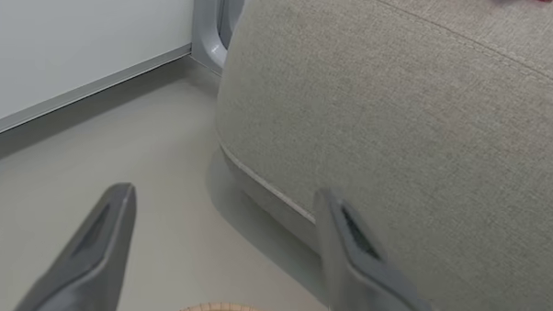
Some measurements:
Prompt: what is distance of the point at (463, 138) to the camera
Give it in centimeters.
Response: 34.3

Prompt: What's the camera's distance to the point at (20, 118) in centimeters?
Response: 55.7

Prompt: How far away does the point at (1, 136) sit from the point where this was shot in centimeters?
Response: 60.8

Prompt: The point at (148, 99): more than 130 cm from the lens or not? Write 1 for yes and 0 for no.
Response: 0

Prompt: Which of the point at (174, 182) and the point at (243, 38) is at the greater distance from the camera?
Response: point at (174, 182)

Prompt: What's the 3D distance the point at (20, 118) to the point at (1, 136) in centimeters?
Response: 8.3

